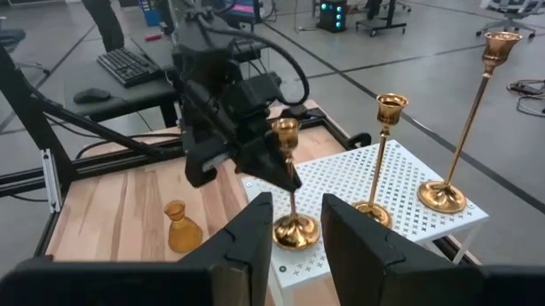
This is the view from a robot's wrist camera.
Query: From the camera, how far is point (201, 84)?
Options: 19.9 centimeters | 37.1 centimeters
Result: 37.1 centimeters
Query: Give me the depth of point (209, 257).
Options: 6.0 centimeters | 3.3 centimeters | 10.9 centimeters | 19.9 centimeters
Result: 6.0 centimeters
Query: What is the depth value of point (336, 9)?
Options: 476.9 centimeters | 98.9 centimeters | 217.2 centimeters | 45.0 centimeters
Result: 476.9 centimeters
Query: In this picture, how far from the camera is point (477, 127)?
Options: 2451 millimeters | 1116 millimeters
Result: 2451 millimeters
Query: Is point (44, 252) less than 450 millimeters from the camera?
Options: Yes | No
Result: No
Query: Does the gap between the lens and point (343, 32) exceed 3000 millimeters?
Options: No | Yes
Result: Yes
